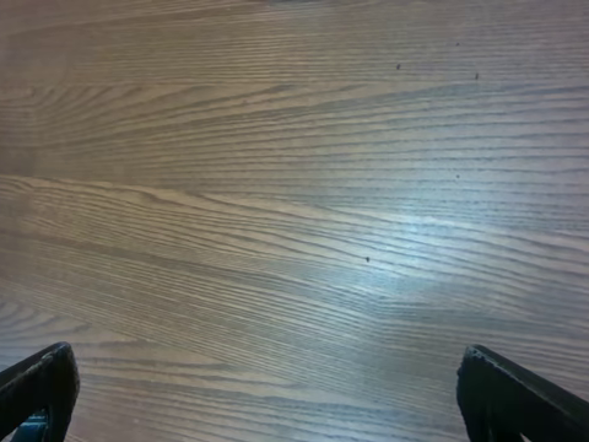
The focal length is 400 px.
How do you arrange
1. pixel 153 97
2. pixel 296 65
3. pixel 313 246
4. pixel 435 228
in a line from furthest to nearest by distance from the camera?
1. pixel 153 97
2. pixel 296 65
3. pixel 313 246
4. pixel 435 228

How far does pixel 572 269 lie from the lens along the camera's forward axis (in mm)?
317

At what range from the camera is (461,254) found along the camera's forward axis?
0.340 meters

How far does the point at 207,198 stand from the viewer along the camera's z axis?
1.362ft

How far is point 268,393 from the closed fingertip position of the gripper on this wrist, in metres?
0.303

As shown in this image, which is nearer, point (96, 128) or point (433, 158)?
point (433, 158)

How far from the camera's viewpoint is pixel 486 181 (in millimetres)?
342

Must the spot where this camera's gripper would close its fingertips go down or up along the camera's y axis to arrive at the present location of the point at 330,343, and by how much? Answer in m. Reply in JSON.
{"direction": "down", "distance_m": 0.075}

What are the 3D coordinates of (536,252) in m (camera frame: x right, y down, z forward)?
(0.190, 0.025, 0.325)

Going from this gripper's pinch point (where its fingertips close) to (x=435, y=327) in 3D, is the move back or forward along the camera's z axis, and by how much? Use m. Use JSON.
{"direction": "forward", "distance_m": 0.244}

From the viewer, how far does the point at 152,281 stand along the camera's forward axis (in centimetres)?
42.1

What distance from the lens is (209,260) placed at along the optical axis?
0.405 meters

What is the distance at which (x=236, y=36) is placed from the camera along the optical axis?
1.418 feet

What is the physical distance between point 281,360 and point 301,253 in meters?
0.101

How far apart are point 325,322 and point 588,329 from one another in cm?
19.7

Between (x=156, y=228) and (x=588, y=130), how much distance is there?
0.403m

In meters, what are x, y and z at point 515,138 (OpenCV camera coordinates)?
(0.182, -0.068, 0.341)

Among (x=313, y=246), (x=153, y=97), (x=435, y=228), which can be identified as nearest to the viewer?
(x=435, y=228)

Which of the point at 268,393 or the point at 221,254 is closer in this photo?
the point at 268,393

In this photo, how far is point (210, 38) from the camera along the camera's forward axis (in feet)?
1.449

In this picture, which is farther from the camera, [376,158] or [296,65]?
[296,65]

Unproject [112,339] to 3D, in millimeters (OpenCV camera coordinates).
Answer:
(-202, 131, 426)

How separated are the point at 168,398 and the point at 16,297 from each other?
0.815 feet

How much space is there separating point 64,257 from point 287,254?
0.282m

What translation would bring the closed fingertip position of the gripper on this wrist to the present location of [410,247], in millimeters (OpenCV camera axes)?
(107, -12, 257)

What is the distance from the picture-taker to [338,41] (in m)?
0.397

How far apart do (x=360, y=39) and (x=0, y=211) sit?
1.633 ft
